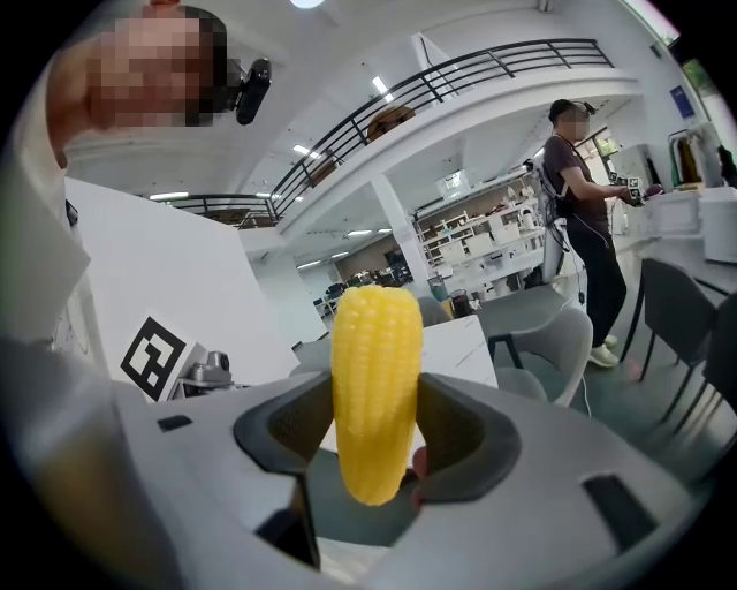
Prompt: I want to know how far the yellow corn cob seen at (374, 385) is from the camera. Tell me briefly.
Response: Depth: 0.10 m.

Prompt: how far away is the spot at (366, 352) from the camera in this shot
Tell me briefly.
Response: 0.10 m, roughly.

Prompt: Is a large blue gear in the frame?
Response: no

